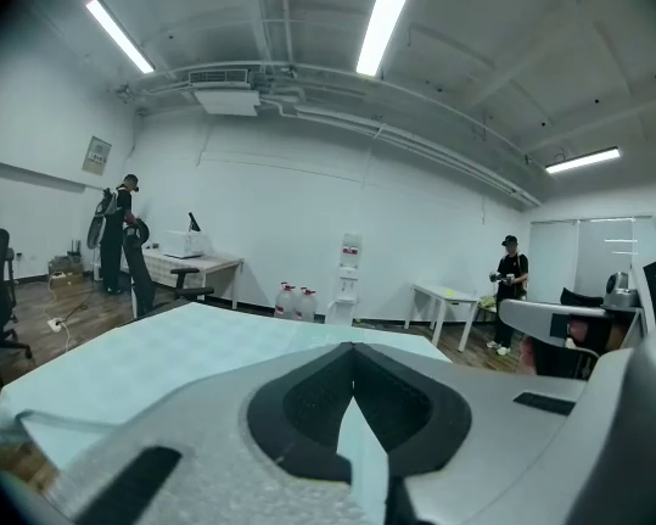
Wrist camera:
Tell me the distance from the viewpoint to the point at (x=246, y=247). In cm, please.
Roughly 251.5 centimetres.
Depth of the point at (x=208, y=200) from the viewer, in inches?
Roughly 95.0 inches.
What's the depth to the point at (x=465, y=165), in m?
Roughly 2.149 metres.
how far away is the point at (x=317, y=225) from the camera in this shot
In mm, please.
Roughly 2547 millimetres.
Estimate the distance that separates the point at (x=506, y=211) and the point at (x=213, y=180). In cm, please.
Roughly 548.4 centimetres.
